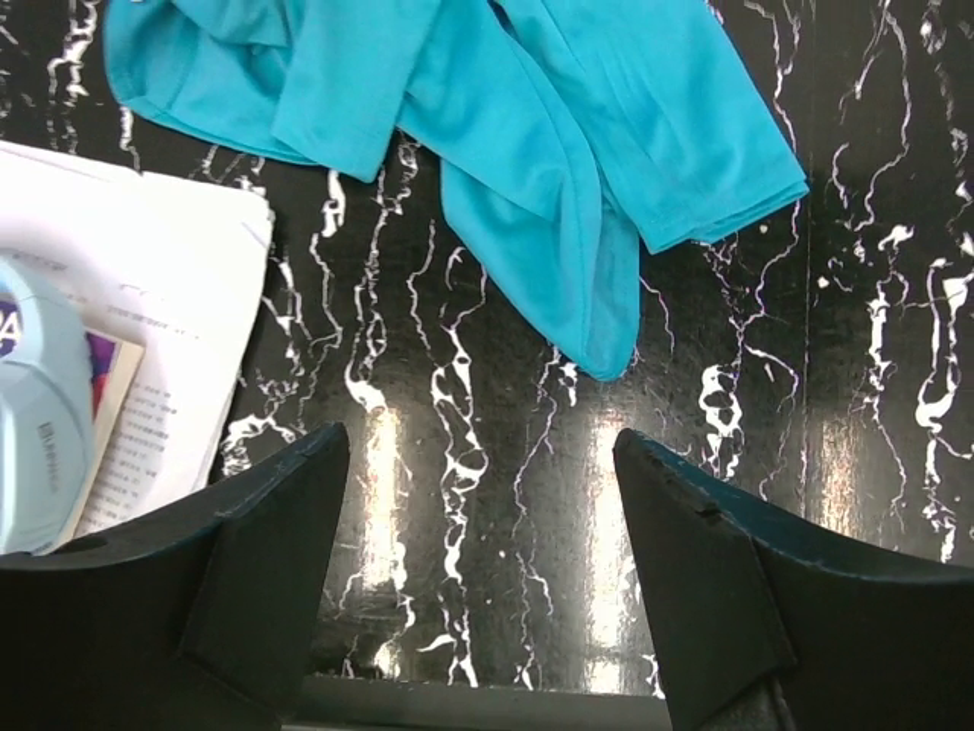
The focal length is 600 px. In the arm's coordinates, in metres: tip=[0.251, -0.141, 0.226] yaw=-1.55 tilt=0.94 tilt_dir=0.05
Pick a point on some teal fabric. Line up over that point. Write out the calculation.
Teal fabric: at (594, 125)
Spot straight below the gripper: (497, 427)
Offset right in the picture ≈ 0.055 m
Offset up in the picture ≈ 0.179 m
Picture right, in the arm's axes = (cos(yaw), sin(yaw)) = (cos(-1.55), sin(-1.55)) = (0.021, -1.000)
Picture up, in the arm's axes = (-sin(yaw), cos(yaw)) = (1.000, 0.021)
Move = offset right * picture right + offset up * picture up = 0.055 * (0.021, -1.000) + 0.179 * (1.000, 0.021) = (0.180, -0.051) m
New position = tip + move = (0.251, -0.141) + (0.180, -0.051) = (0.431, -0.192) m
Length of the move = sqrt(0.180^2 + (-0.051)^2) = 0.187 m
Lined up before the move (within 0.02 m)? 0.187 >= 0.02, so no
